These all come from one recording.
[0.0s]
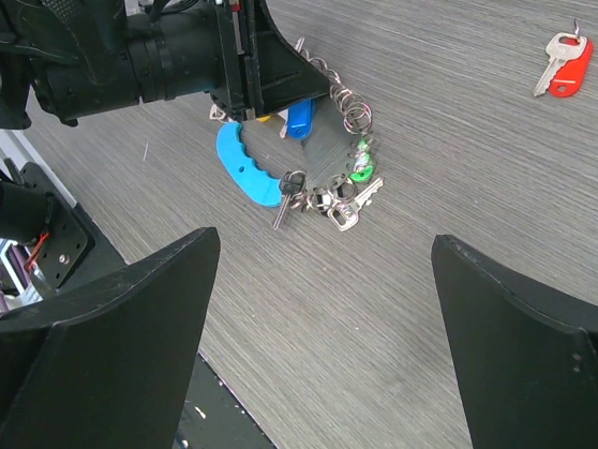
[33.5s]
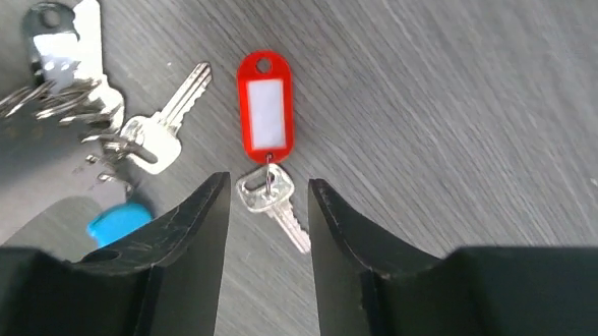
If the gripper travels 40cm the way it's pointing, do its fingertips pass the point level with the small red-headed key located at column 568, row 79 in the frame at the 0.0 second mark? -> Yes.
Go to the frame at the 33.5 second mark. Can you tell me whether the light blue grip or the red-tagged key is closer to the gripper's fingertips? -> The red-tagged key.
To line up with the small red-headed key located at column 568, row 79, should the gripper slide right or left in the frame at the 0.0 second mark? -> Right.
